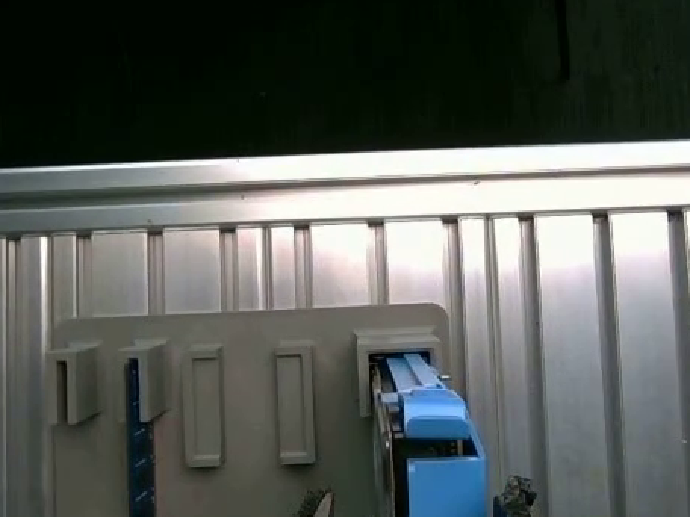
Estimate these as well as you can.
How much further from the lens than the disk at <439, 489> is the memory stick at <139, 469>? -> 13.3 cm
Please identify which of the point at <643, 17> and the point at <534, 235> is nearest the camera. -> the point at <534, 235>
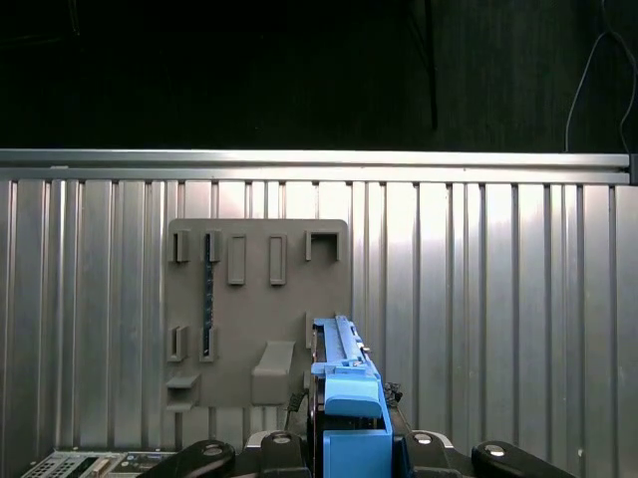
Please identify which of the point at <57, 38> and the point at <331, 212> is nearest the camera. -> the point at <331, 212>
